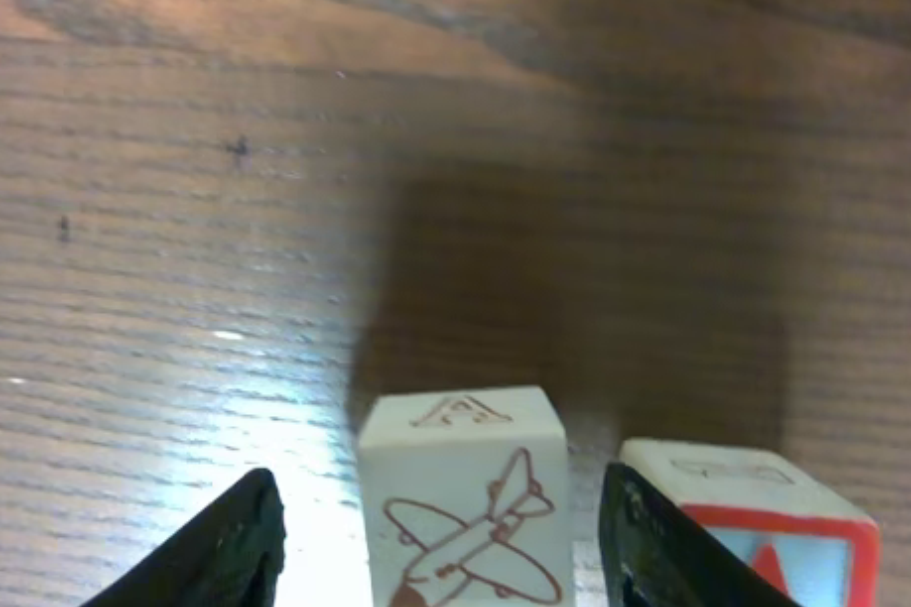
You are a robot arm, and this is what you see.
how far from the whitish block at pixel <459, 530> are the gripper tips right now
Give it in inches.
Roughly 0.2 in.
